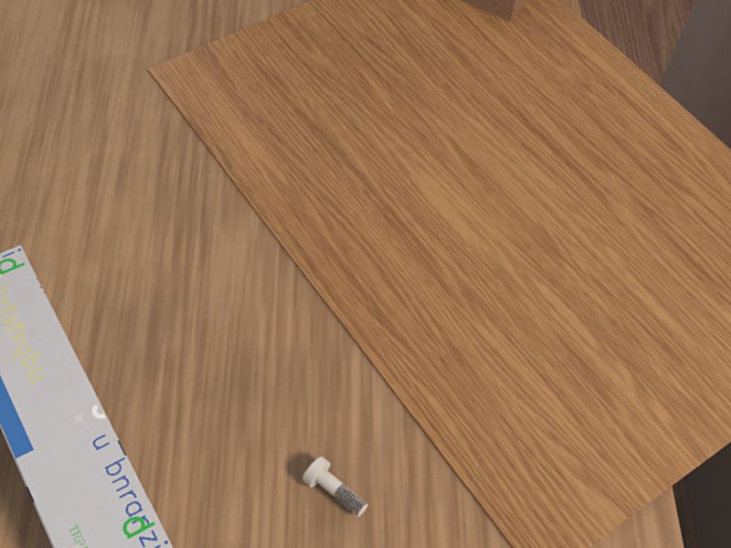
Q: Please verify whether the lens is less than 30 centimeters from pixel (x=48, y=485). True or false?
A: false
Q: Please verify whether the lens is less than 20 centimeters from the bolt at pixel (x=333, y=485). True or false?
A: false
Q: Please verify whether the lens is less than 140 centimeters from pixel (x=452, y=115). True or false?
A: true
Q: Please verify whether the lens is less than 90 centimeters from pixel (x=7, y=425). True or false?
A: true
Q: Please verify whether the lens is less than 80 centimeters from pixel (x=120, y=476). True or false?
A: true
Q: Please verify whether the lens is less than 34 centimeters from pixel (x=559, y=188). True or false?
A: false
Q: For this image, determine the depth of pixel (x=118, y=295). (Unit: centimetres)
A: 52.6
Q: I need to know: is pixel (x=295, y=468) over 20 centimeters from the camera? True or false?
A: true
